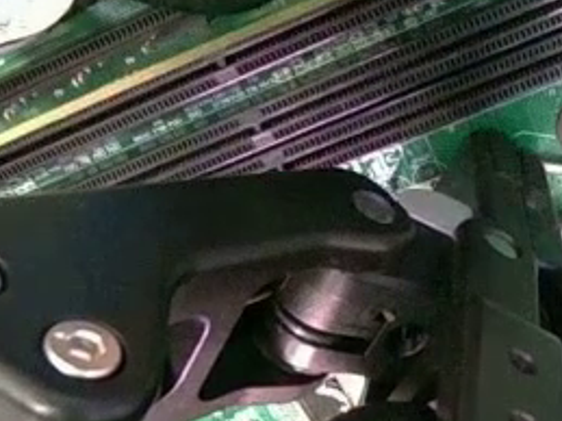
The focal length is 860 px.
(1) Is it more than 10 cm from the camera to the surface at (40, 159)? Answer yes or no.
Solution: Yes.
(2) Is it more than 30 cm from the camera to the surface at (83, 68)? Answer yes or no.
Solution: No.
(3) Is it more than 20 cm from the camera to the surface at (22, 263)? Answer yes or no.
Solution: No.
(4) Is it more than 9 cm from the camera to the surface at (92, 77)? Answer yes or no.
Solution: Yes.
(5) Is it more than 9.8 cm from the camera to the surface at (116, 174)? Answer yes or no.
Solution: Yes.
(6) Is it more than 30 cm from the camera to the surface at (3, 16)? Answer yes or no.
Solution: No.
